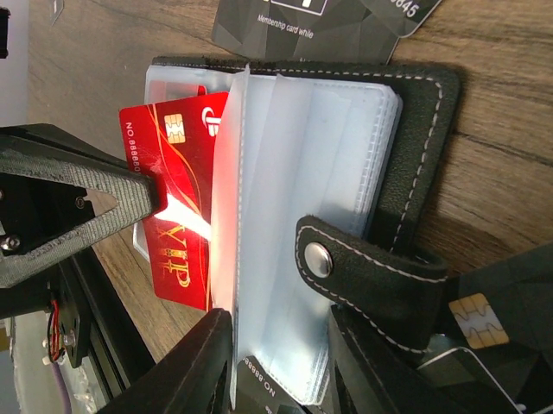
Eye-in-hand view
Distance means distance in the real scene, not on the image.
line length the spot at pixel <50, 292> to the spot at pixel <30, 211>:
23.2 cm
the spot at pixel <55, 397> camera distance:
41.2 cm
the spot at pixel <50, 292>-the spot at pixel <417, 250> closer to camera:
the spot at pixel <417, 250>
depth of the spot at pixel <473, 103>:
7.3 cm
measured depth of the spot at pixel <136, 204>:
13.9 cm
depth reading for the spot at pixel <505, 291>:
7.0 cm
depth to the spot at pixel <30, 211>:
14.7 cm
